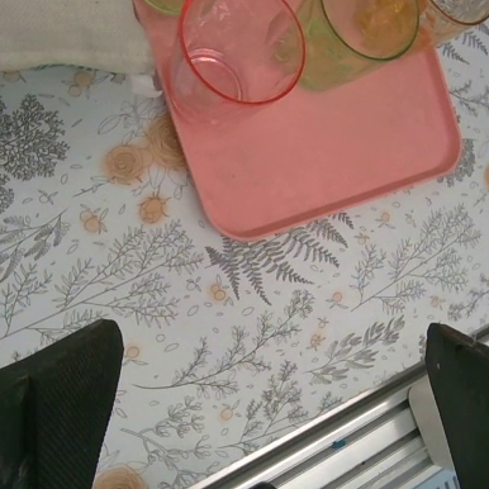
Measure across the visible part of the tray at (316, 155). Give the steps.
Physical size ≈ 10.7 cm
Edges: (308, 90), (333, 211)
Size in the image = √((333 - 308)² + (211 - 90)²) = 124 px
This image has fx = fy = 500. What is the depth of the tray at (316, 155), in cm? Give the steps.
Distance from the camera = focal length · physical size / size in the image = 500 · 10.7 / 124 = 43.1 cm
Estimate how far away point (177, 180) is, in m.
0.38
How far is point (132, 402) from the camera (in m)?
0.36
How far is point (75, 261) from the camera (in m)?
0.35
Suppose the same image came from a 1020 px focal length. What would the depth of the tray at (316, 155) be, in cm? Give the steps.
Distance from the camera = focal length · physical size / size in the image = 1020 · 10.7 / 124 = 88.0 cm
